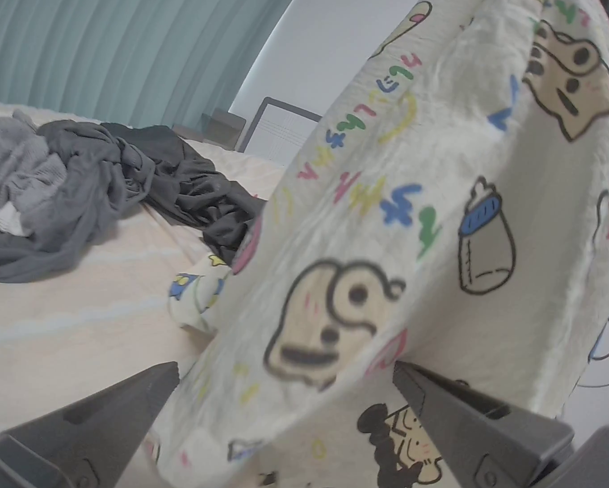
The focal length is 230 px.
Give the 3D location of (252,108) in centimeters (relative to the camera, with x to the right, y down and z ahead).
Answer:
(-35.1, -95.5, 147.1)

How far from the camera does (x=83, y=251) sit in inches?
7.18

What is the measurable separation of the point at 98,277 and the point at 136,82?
136.1cm

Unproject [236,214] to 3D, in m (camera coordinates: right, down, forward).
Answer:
(-0.097, -0.043, 0.323)

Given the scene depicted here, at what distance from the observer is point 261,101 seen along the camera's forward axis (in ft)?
4.721

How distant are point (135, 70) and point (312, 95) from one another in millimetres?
1022

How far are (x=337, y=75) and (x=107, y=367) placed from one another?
1580mm

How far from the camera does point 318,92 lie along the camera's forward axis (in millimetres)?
1263

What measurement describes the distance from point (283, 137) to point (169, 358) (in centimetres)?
139.9

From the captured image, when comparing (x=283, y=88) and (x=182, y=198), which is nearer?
(x=182, y=198)

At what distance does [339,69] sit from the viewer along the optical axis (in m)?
1.194

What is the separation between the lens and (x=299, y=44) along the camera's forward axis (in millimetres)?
1280

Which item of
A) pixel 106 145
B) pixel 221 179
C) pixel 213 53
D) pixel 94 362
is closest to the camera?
pixel 94 362

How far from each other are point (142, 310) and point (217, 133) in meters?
1.623

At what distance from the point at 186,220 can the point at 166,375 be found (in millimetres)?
309

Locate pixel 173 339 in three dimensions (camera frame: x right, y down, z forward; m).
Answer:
(-0.111, 0.082, 0.170)

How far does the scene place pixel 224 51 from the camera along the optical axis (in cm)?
122.5

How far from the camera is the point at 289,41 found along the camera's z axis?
130.9 cm

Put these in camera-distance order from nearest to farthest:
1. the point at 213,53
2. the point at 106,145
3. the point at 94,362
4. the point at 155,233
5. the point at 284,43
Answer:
the point at 94,362, the point at 106,145, the point at 155,233, the point at 213,53, the point at 284,43

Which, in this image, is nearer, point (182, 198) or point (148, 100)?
point (182, 198)

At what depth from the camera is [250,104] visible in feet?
4.850

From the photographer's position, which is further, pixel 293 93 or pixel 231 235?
pixel 293 93

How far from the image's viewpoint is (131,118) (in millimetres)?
1011
